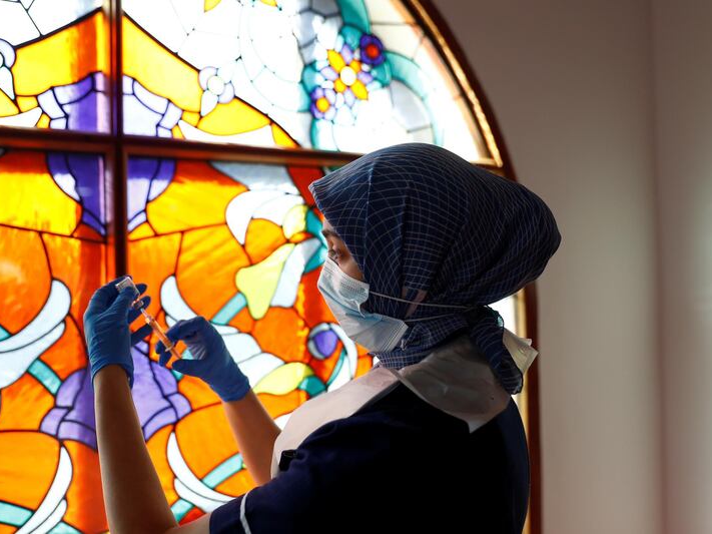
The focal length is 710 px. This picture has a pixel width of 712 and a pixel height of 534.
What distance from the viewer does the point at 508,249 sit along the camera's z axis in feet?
3.44

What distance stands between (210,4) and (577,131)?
126 centimetres

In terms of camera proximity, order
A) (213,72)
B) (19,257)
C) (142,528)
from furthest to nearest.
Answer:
(213,72) > (19,257) > (142,528)

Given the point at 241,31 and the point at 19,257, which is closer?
the point at 19,257

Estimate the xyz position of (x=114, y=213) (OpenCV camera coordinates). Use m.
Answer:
(-0.52, -0.11, 1.51)

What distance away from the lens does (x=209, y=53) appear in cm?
171

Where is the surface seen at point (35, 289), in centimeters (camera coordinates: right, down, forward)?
(-66, 5, 147)

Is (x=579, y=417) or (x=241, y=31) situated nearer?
(x=241, y=31)

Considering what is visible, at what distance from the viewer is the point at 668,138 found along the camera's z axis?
248cm

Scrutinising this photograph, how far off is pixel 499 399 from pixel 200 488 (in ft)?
3.07

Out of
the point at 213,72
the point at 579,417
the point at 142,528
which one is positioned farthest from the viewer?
the point at 579,417

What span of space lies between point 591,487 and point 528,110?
49.3 inches

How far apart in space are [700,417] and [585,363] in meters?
0.45

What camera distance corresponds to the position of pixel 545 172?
7.41 feet

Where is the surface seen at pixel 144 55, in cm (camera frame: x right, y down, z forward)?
(-48, -48, 161)

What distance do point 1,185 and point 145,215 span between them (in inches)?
12.0

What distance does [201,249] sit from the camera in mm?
1695

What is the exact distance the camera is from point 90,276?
1.54 metres

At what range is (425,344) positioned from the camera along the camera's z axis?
1.08 m

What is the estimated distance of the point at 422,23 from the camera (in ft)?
6.67

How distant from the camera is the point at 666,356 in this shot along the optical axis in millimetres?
2541

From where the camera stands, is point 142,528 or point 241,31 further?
point 241,31

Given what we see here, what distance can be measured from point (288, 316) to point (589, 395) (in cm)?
113
